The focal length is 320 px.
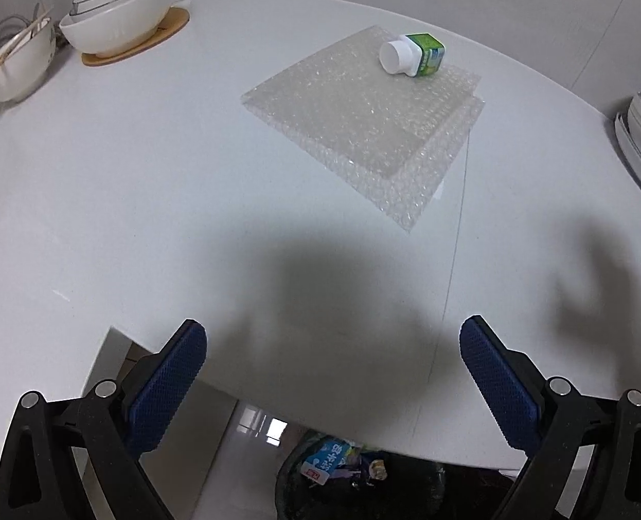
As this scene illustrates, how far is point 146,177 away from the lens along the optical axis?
0.23 metres

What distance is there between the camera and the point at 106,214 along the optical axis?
21.1 centimetres

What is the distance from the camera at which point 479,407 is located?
171mm

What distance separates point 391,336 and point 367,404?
4.4 cm

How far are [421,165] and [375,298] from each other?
0.407 feet

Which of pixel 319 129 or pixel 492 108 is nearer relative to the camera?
pixel 319 129

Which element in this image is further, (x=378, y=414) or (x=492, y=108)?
(x=492, y=108)

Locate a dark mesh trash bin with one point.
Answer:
(359,495)

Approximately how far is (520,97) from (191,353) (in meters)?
0.45

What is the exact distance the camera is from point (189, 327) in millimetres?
103

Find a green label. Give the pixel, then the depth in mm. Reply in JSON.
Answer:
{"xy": [429, 56], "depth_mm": 270}

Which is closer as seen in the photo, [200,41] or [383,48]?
[383,48]

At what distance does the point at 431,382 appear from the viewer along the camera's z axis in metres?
0.18

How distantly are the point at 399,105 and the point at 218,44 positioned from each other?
241 mm

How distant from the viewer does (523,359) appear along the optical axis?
0.255 ft

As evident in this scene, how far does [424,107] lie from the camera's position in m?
0.28

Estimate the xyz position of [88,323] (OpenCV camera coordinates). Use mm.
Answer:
(-163, 48, 176)

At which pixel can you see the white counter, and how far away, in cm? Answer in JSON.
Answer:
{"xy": [129, 186], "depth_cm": 22.2}

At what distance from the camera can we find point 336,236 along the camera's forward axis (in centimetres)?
21.5

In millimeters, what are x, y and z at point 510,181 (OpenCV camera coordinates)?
(176, -71, 250)
